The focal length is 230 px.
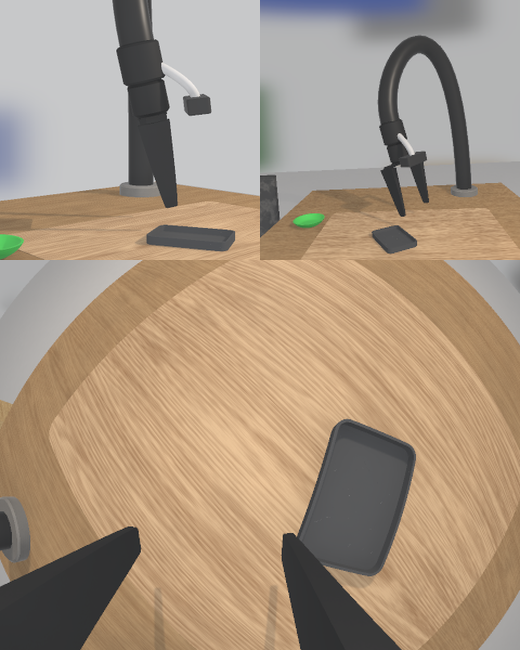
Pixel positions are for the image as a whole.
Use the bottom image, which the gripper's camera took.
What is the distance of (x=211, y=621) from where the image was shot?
6.02 inches

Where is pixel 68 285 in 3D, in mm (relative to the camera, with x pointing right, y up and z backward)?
(-1833, 1680, -1208)

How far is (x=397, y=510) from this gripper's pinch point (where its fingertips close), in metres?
0.142

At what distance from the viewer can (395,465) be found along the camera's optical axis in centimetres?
16.1

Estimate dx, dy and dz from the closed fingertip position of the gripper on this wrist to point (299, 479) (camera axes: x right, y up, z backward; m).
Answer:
(0.059, 0.035, -0.042)

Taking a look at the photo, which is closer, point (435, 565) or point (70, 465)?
point (435, 565)

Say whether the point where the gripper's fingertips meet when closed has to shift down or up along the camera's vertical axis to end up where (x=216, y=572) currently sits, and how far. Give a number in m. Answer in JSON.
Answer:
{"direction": "down", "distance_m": 0.039}

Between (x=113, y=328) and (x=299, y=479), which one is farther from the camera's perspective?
(x=113, y=328)

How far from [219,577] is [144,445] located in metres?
0.123

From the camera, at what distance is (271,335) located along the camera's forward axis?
0.181m

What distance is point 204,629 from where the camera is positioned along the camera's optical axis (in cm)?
15.2

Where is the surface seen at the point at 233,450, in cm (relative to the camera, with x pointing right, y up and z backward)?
(-2.0, 0.4, -17.0)

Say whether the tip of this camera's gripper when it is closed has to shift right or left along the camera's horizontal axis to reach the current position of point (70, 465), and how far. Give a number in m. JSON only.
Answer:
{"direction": "left", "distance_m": 0.161}

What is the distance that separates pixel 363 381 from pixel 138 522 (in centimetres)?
22.2

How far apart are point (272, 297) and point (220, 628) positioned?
0.306 metres

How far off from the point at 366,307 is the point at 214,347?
16.1 cm

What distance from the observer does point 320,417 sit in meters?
0.170

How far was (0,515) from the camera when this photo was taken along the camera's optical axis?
0.140 m

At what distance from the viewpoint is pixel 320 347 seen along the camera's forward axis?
178 mm

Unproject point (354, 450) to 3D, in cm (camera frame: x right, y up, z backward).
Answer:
(7.2, 0.3, -16.3)

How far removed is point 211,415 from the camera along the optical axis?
0.174 meters

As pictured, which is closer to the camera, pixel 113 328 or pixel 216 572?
pixel 216 572

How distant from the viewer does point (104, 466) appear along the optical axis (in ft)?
0.564

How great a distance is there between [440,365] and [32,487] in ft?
1.574

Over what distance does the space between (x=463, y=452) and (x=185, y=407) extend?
262 mm
